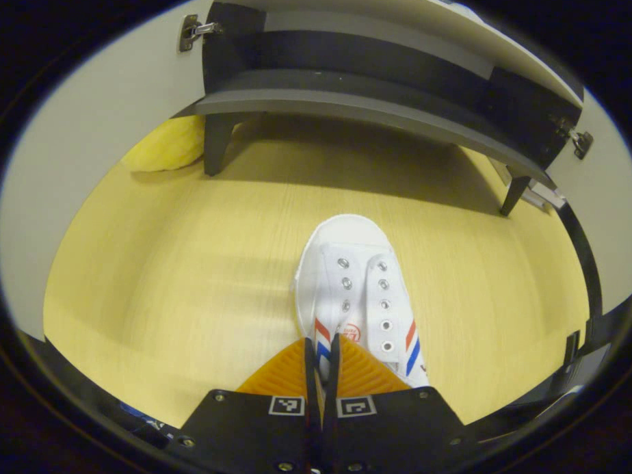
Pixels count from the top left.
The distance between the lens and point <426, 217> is 9.0 inches.
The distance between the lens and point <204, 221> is 8.1 inches.
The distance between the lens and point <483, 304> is 6.7 inches.
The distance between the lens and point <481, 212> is 9.6 inches.
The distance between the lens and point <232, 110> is 5.8 inches.
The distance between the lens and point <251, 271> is 7.2 inches.
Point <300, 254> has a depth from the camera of 7.7 inches.
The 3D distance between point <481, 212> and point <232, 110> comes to 13.1 inches.
